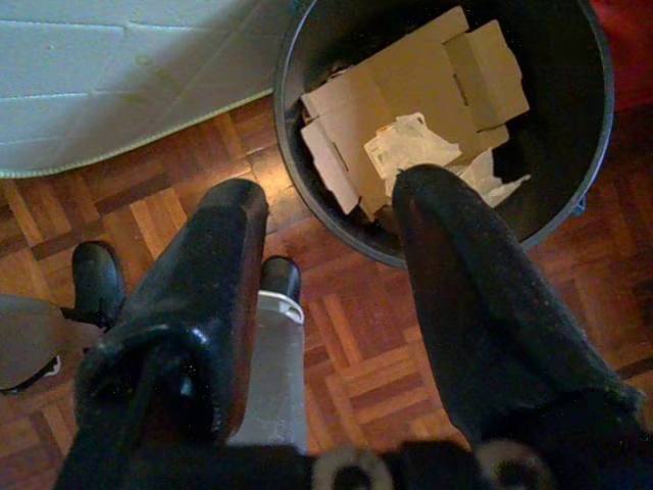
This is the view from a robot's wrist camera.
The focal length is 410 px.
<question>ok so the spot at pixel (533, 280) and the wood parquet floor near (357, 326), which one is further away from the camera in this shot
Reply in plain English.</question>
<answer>That's the wood parquet floor near (357, 326).</answer>
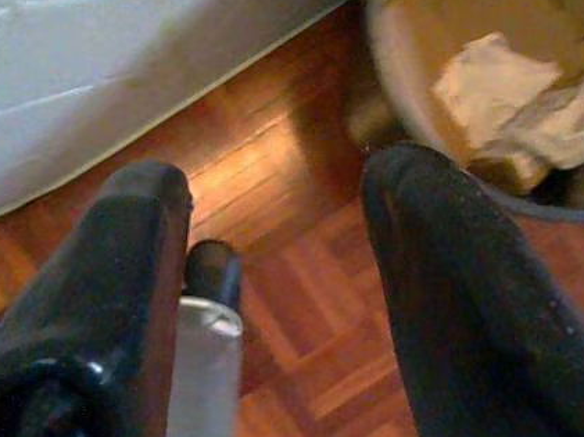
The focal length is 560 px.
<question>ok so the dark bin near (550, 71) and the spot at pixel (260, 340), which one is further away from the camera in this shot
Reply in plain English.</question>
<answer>That's the spot at pixel (260, 340).</answer>
